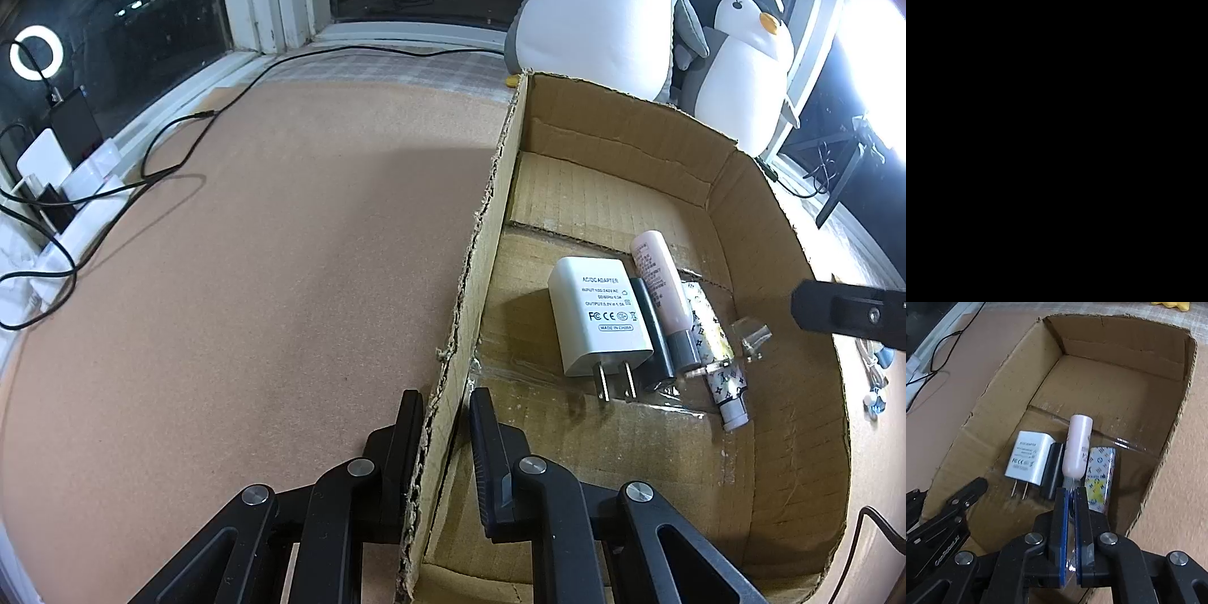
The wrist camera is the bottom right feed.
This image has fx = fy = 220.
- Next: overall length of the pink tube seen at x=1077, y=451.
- 57 millimetres
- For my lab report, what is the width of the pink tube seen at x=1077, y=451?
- 20 millimetres
